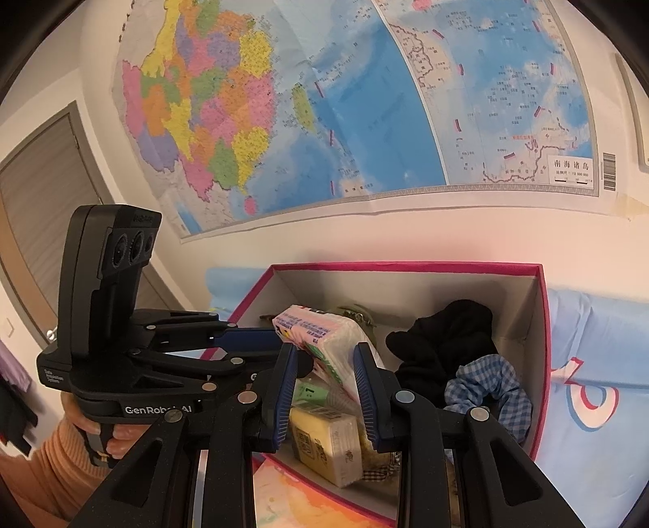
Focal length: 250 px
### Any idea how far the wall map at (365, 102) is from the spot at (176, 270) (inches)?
45.6 inches

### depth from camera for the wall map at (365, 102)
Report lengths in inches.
6.2 inches

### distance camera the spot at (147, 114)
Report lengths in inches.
13.4 inches

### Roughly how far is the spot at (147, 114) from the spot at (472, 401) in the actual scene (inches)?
27.3 inches

